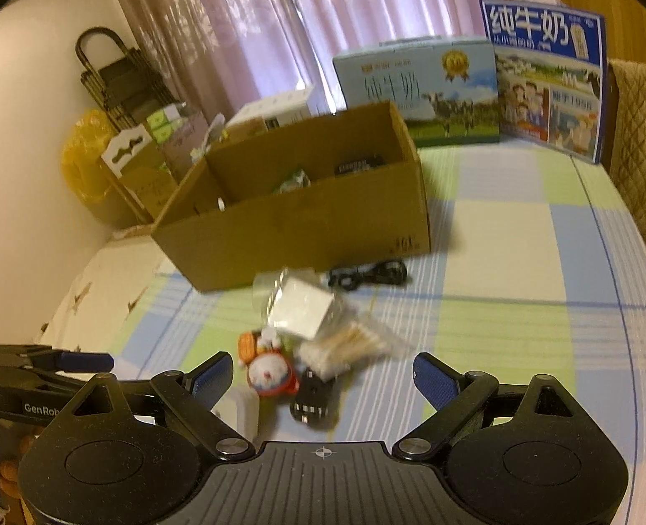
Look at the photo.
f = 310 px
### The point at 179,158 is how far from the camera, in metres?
1.141 m

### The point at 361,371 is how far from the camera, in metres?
0.286 m

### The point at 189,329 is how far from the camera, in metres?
0.396 m

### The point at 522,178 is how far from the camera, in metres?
0.405 m

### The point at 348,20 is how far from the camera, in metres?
1.092 m

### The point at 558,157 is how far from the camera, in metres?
0.414 m

